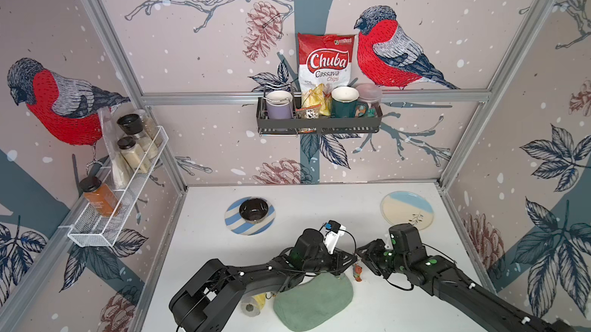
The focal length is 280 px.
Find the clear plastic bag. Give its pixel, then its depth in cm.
(110, 122), 74.5 cm
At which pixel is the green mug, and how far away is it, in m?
(345, 102), 0.810 m
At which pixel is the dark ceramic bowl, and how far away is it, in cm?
(253, 209), 109.2 cm
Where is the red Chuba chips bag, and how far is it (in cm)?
(323, 58), 79.1 cm
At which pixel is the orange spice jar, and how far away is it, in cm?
(95, 190), 65.9 cm
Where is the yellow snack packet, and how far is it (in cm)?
(318, 95), 84.8 cm
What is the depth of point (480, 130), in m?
1.03
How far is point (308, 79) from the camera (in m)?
0.82
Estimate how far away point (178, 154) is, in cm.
115.1
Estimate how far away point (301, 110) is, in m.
0.87
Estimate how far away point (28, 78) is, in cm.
58.2
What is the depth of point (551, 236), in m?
0.75
